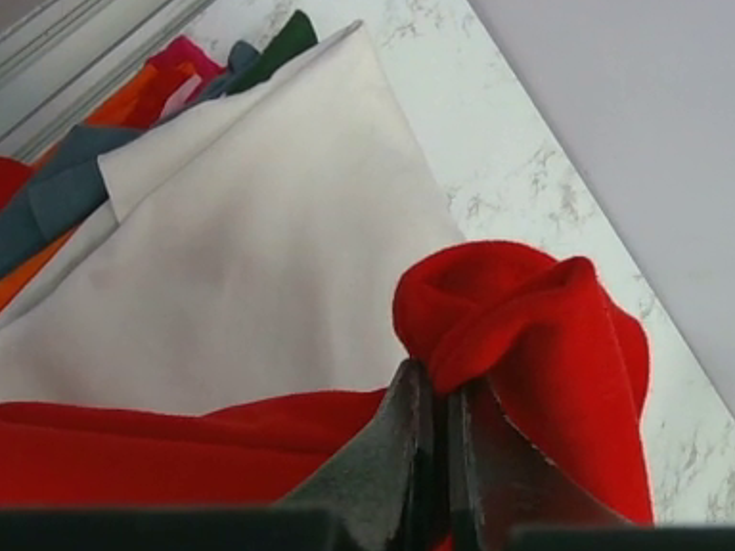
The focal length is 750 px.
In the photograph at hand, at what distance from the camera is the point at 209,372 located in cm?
32.1

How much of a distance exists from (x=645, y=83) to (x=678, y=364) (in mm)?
354

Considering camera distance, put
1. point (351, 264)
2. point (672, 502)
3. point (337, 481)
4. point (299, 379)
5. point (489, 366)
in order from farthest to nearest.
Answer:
point (672, 502)
point (351, 264)
point (299, 379)
point (489, 366)
point (337, 481)

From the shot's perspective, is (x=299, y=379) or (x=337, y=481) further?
(x=299, y=379)

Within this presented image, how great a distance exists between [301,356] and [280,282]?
0.117 ft

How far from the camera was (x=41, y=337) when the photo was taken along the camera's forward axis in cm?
28.2

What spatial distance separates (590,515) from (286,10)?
0.488m

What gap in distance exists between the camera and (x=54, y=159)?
1.223ft

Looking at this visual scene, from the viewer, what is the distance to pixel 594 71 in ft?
1.899

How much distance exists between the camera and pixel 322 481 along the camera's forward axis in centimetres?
8.4

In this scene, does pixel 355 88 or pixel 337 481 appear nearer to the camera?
pixel 337 481

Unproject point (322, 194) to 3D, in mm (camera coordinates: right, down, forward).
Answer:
(-21, -39, 362)

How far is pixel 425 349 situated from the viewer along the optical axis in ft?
0.432

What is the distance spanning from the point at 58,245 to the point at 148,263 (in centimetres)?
4.2

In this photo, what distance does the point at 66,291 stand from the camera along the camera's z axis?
0.288m

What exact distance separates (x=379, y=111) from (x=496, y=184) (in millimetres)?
259

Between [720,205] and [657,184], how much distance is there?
56 mm

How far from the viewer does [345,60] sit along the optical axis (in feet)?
1.192

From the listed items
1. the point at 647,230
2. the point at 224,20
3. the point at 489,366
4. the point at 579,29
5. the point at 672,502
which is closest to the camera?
the point at 489,366

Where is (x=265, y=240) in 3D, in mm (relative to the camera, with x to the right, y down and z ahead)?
(-45, -16, 343)

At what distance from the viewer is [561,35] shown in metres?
0.572

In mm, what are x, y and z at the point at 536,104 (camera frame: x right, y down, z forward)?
(149, -151, 648)
